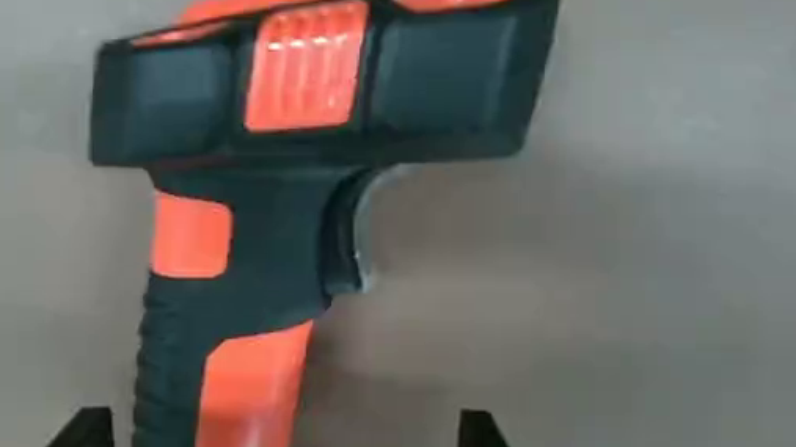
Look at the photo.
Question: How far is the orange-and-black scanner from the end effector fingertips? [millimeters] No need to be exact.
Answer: approx. 82 millimeters

